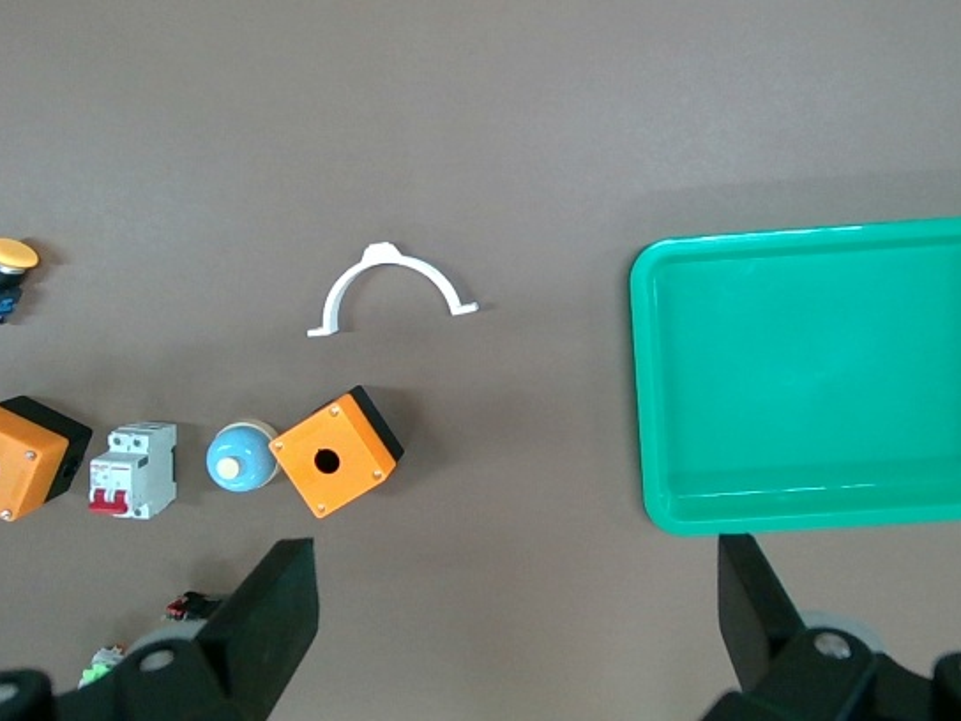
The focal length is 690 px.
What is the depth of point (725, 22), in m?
0.58
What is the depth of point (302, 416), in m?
0.63
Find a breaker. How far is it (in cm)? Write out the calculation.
Pixel: (131, 474)
Endpoints: (132, 425), (132, 516)
Apparent size = 516 - 425 = 91 px
Real size ≈ 7.8 cm
Depth = focal length · real size / apparent size = 690 · 7.8 / 91 = 59.1 cm
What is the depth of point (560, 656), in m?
0.65
